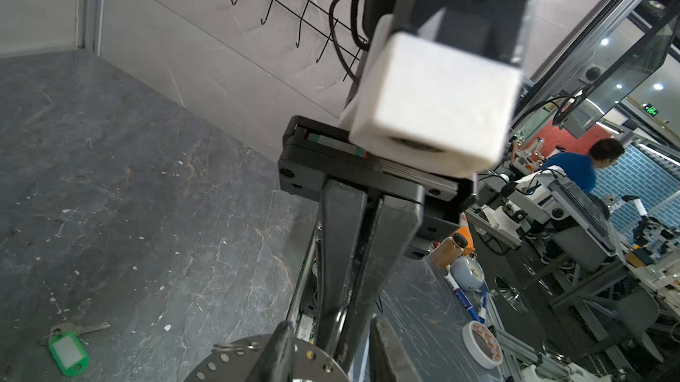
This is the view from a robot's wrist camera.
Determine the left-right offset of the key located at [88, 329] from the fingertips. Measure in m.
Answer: Looks like 0.287 m to the left.
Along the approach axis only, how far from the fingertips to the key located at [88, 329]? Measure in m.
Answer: Still 0.157 m.
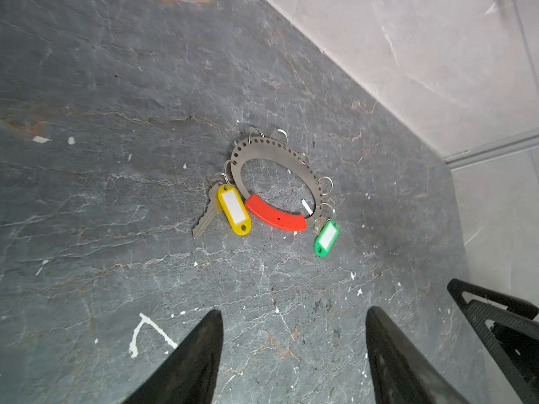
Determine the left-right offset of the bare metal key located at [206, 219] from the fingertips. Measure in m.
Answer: Looks like 0.077 m to the left.
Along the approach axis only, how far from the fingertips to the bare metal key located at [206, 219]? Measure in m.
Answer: Still 0.111 m.
